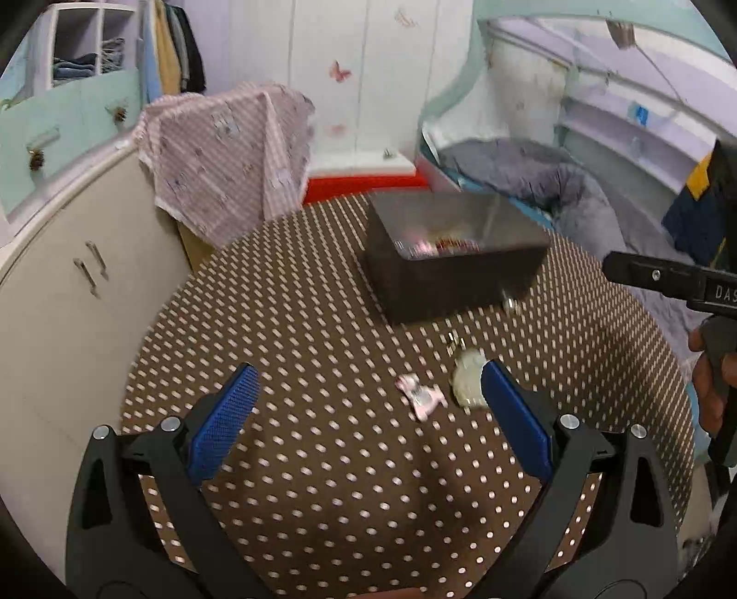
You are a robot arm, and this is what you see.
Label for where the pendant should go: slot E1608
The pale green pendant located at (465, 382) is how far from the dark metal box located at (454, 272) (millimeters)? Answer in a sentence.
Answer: In the real scene, the dark metal box located at (454, 272) and the pale green pendant located at (465, 382) are separated by 76mm, point to point.
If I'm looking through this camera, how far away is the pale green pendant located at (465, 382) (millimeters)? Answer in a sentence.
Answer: The z-distance from the camera to the pale green pendant located at (465, 382) is 172mm.
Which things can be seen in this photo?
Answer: In view are a table with a dark open box and small trinkets on it, a draped chair, cabinets, hanging clothes, a bed with grey bedding, and part of a person's hand.
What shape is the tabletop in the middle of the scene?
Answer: The tabletop is rounded.
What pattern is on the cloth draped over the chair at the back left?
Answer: It has a pink and white checked pattern with some printed pictures on it.
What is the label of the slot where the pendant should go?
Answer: Slot E1608
